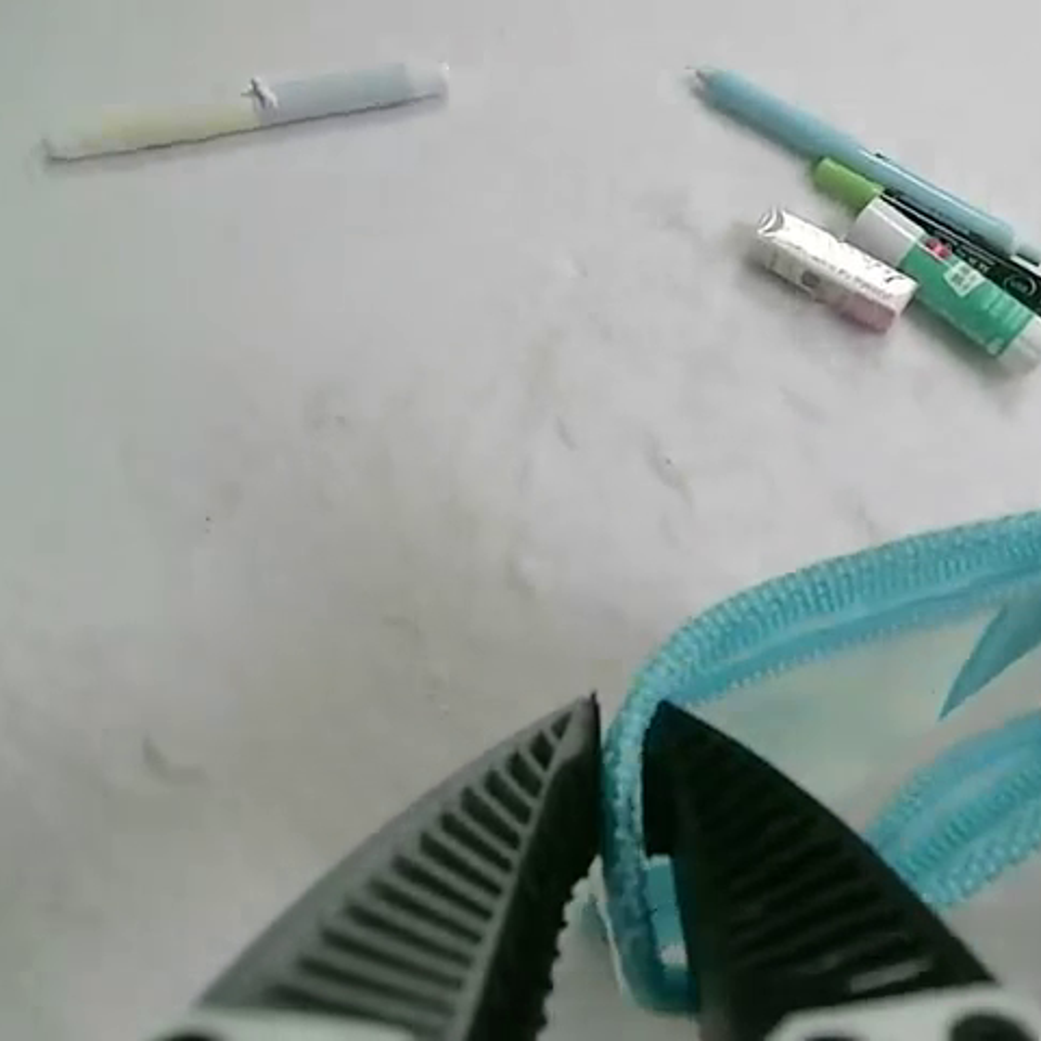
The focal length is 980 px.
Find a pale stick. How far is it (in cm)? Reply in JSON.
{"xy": [246, 109], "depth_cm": 34.0}
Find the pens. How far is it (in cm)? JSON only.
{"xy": [950, 239], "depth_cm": 33.3}
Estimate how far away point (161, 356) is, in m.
0.321
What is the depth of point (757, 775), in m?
0.116
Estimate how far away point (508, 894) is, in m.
0.096
